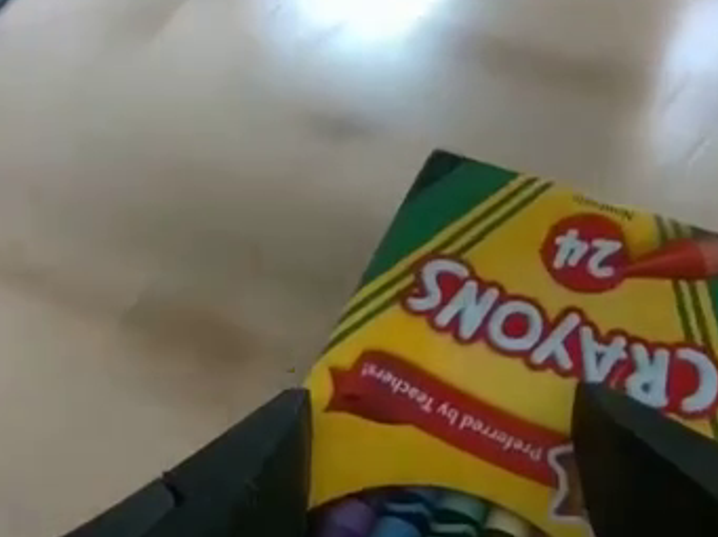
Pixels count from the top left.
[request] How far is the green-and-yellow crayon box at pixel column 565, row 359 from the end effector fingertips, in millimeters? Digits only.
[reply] 24
